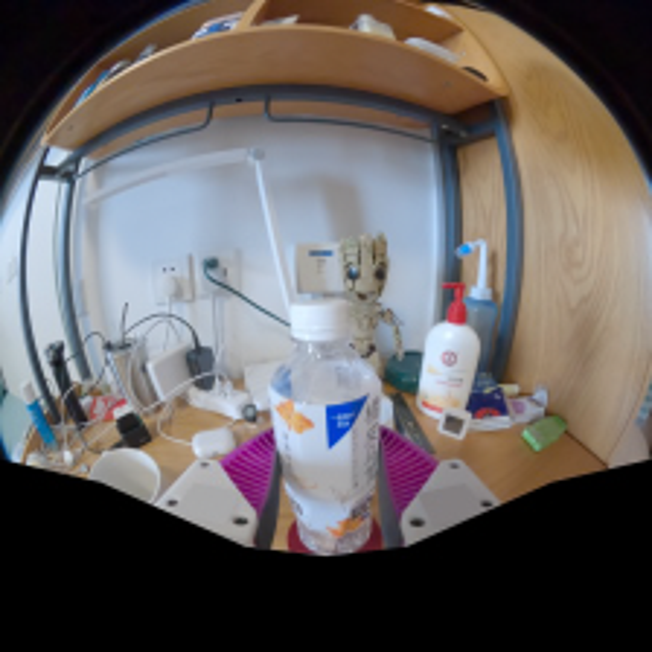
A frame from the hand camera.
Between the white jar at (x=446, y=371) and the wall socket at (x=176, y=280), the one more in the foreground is the white jar.
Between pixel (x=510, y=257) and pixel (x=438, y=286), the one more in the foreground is pixel (x=510, y=257).
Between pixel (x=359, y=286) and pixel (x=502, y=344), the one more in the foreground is pixel (x=359, y=286).
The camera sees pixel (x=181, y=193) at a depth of 36.3cm.
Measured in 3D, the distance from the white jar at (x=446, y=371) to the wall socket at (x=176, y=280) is 46.5cm.
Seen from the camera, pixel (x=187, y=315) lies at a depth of 42.5cm.
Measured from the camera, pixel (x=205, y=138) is 33.8cm away.
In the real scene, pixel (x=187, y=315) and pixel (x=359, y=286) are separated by 31.9cm, point to point.
